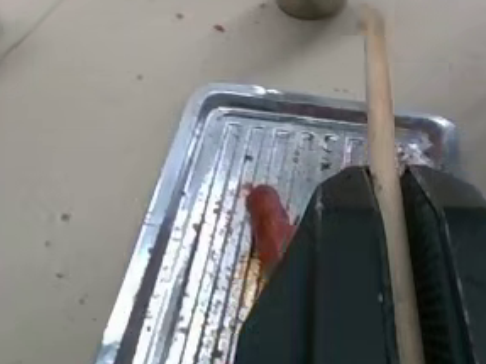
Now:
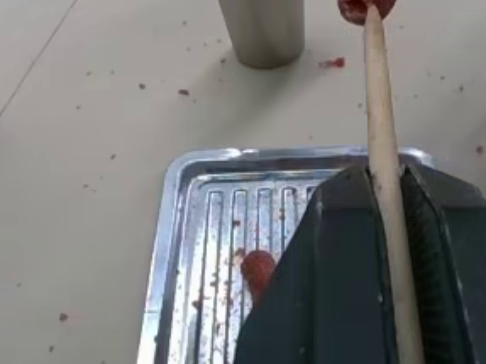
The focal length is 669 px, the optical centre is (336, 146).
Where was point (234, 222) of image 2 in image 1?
[247, 157]
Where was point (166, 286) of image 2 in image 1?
[170, 205]
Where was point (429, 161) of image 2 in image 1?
[450, 133]
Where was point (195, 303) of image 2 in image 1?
[195, 226]
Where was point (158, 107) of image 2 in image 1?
[192, 38]
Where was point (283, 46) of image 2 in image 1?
out of view
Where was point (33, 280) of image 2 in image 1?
[42, 179]
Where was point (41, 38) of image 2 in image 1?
out of view
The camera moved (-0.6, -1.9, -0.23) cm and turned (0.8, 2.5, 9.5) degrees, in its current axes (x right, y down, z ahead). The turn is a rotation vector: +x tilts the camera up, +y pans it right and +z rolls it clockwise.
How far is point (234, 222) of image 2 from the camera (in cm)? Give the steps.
In image 1: (247, 157)
Lens distortion: small
Corrected for the turn = (247, 157) rotated by (-0.8, -2.5, -9.5) degrees = (221, 183)
Parallax in y = 183 - 222 = -39 px
Pixels from centre = 183 - 146 = 37 px
Depth = (focal length * move down - pixels from centre * move ahead) / parallax = (669 * (-1.9) - 37 * (-0.23)) / (-39) = (-1271.1 - (-8.51)) / (-39) = -1262.59 / (-39) = 32.4 cm
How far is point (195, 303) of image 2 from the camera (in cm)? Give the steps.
In image 1: (195, 226)
Lens distortion: small
Corrected for the turn = (195, 226) rotated by (-0.8, -2.5, -9.5) degrees = (180, 261)
Parallax in y = 261 - 303 = -42 px
Pixels from centre = 261 - 146 = 115 px
Depth = (focal length * move down - pixels from centre * move ahead) / parallax = (669 * (-1.9) - 115 * (-0.23)) / (-42) = (-1271.1 - (-26.45)) / (-42) = -1244.65 / (-42) = 29.6 cm
